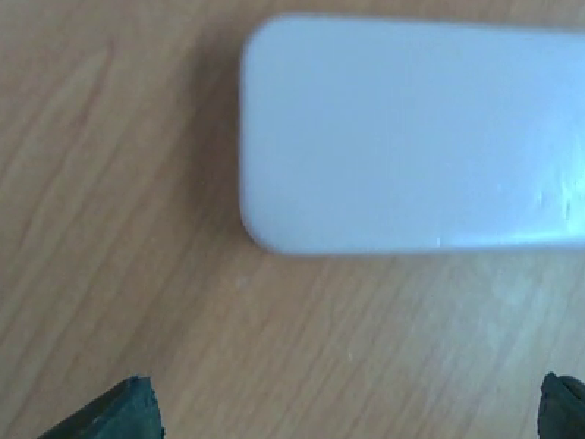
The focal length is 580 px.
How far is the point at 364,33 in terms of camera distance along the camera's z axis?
6.40 inches

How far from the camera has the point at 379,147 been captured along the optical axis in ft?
0.531

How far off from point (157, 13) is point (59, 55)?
3.3 cm

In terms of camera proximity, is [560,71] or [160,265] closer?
[560,71]

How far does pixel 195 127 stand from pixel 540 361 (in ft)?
0.472

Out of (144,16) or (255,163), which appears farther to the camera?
(144,16)

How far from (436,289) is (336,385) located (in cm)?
4.6

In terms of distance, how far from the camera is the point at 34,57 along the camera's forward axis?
185 millimetres

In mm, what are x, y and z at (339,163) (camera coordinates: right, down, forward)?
(13, -16, 161)

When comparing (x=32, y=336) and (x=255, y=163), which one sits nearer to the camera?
(x=255, y=163)

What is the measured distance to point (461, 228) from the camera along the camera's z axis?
0.163 metres

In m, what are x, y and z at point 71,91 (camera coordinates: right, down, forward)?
(-0.070, -0.040, 0.186)

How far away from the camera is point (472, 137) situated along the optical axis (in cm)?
16.4

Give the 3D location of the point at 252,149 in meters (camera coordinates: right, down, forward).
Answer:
(-0.011, -0.019, 0.160)

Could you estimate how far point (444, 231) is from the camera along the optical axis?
0.163 meters

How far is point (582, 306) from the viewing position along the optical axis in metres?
0.199

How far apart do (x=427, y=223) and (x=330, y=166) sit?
32 mm

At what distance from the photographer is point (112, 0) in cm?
18.7

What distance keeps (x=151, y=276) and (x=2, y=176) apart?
55 millimetres

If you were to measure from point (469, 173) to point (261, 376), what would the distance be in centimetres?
9.3

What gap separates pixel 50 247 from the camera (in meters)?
0.185
